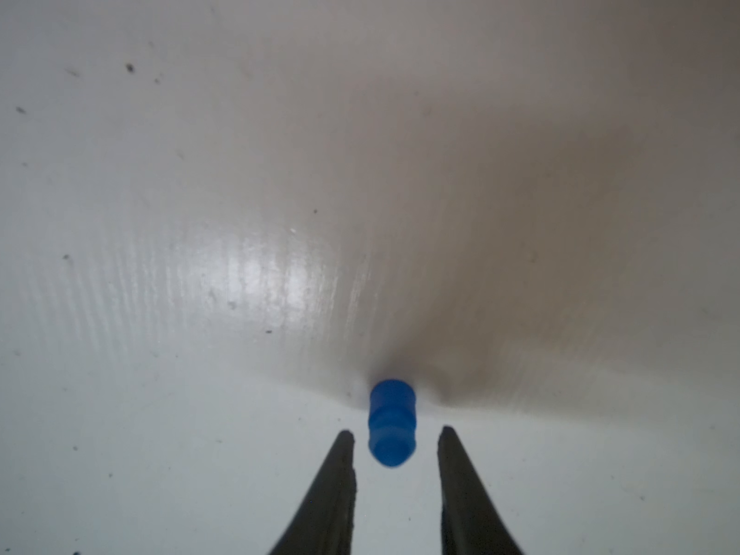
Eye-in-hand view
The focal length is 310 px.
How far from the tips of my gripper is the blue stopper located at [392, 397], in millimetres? approximately 14 mm
